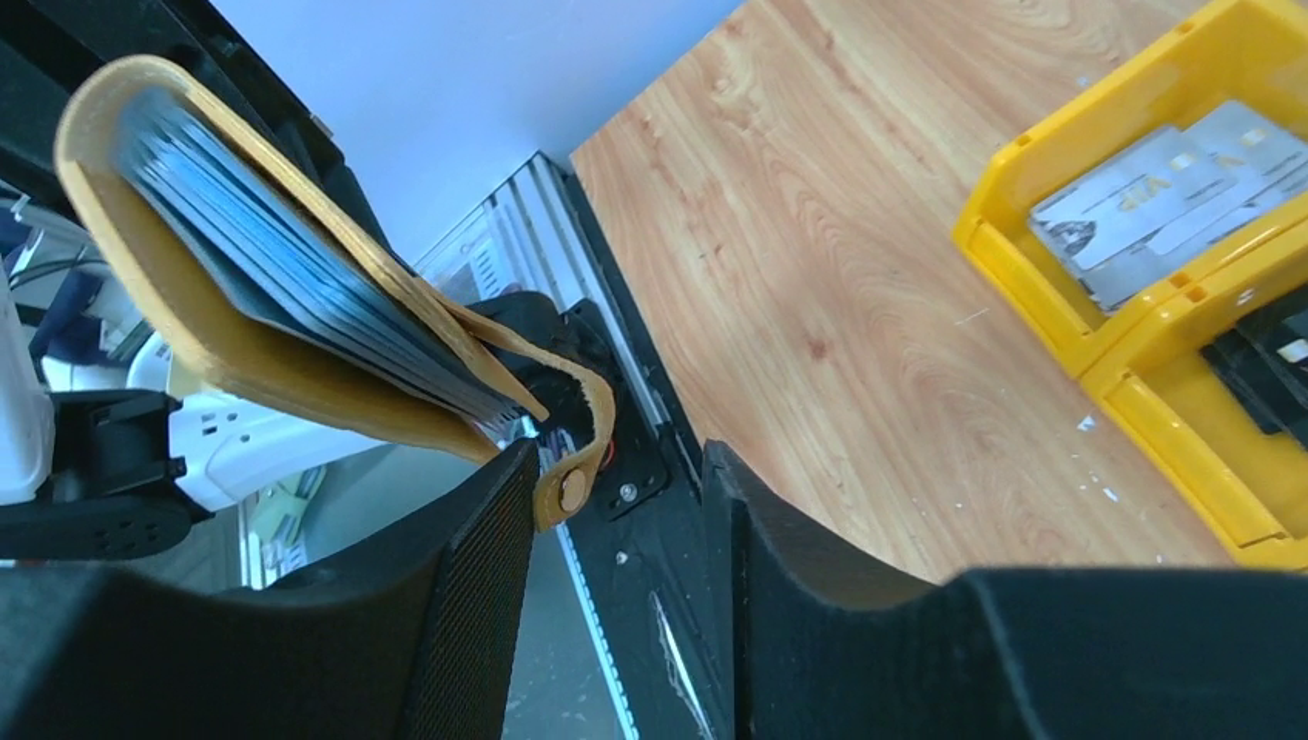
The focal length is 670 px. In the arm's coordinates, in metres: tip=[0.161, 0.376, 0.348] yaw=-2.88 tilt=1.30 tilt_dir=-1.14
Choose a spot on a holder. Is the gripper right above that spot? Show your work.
Holder: pixel (201, 339)
Going straight down, the gripper lands at: (912, 571)
Error right in the picture ≈ -0.018 m
Error up in the picture ≈ 0.001 m
Picture right, in the arm's axes = (cos(yaw), sin(yaw)) = (cos(-2.88), sin(-2.88)) = (-0.966, -0.259)
Picture up, in the arm's axes = (-sin(yaw), cos(yaw)) = (0.259, -0.966)
Move = error right × picture right + error up × picture up = -0.018 × (-0.966, -0.259) + 0.001 × (0.259, -0.966) = (0.018, 0.004) m
New position = tip + move = (0.161, 0.376) + (0.018, 0.004) = (0.179, 0.380) m
Distance to move = √(0.018² + 0.004²) = 0.018 m
Lined up (within 0.02 m)? 0.018 < 0.02, so yes
